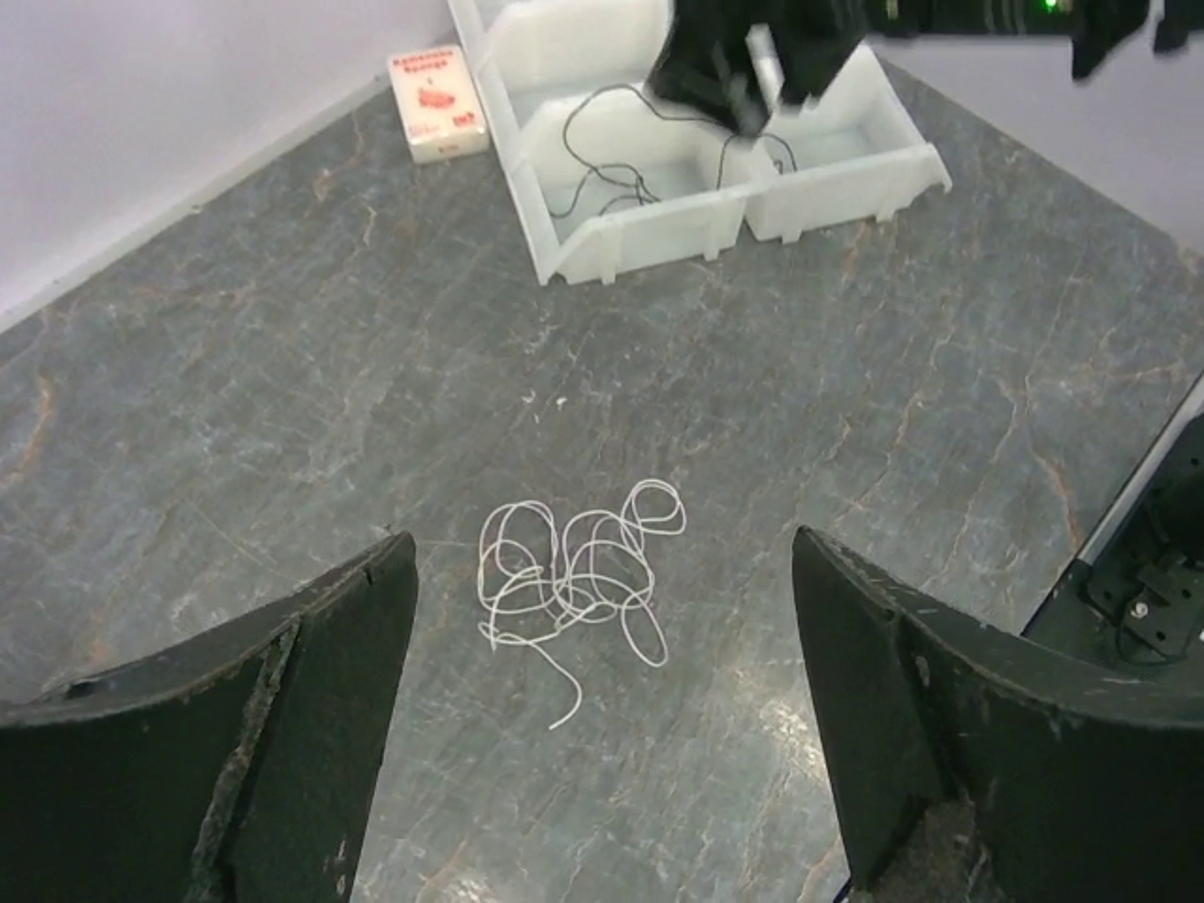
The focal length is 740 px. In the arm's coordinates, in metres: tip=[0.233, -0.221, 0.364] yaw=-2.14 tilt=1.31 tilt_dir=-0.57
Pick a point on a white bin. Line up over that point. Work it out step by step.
White bin: at (638, 234)
Spot straight below the gripper: (599, 720)
Gap right in the picture ≈ 0.028 m
Gap up in the picture ≈ 0.340 m
Picture right, in the arm's axes = (cos(yaw), sin(yaw)) = (cos(-2.14), sin(-2.14)) = (-0.539, -0.842)
Picture up, in the arm's axes = (-sin(yaw), cos(yaw)) = (0.842, -0.539)
Move = gap right × picture right + gap up × picture up = 0.028 × (-0.539, -0.842) + 0.340 × (0.842, -0.539) = (0.271, -0.207) m
New position = tip + move = (0.233, -0.221) + (0.271, -0.207) = (0.504, -0.428) m
Length of the move = √(0.271² + (-0.207)²) = 0.341 m
Lined up to begin with (within 0.02 m)? 0.341 ≥ 0.02, so no
